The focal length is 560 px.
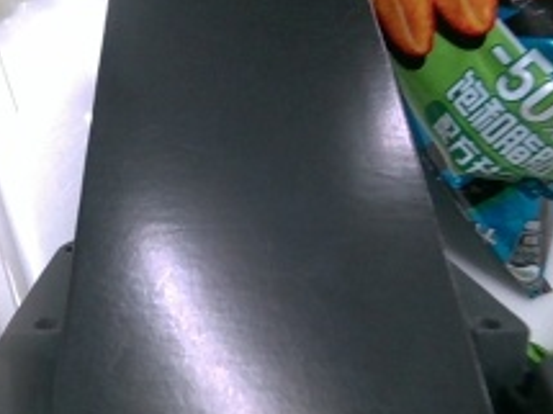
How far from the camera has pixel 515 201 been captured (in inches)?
6.53

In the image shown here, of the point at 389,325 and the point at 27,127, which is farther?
the point at 27,127

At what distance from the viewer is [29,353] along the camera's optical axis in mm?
72

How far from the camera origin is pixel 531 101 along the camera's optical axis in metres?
0.14

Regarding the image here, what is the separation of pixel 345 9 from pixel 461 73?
0.05m

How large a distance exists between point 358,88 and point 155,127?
34 millimetres

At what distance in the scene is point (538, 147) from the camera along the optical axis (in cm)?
14.9

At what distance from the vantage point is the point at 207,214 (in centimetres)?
7.9

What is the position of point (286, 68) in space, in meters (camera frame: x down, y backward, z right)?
(-0.023, -0.097, 0.001)

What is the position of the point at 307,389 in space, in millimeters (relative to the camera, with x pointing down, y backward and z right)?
(22, -66, 4)

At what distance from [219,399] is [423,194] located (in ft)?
0.14

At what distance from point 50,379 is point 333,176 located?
0.05 metres

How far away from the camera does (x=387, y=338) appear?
0.07 meters

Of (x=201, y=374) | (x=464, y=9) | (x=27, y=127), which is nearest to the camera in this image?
(x=201, y=374)

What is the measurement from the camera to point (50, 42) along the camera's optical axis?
20.3 centimetres

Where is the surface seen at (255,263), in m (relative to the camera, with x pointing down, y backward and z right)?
(0.008, -0.076, -0.003)

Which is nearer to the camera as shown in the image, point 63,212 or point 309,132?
point 309,132

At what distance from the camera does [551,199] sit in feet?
0.59

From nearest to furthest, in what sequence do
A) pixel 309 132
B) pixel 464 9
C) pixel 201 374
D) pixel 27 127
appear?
pixel 201 374 → pixel 309 132 → pixel 464 9 → pixel 27 127

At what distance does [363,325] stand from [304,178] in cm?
2.4

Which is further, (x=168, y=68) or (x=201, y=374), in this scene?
(x=168, y=68)

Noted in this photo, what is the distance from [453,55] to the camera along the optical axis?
5.96 inches

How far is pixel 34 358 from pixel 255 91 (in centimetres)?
5.4
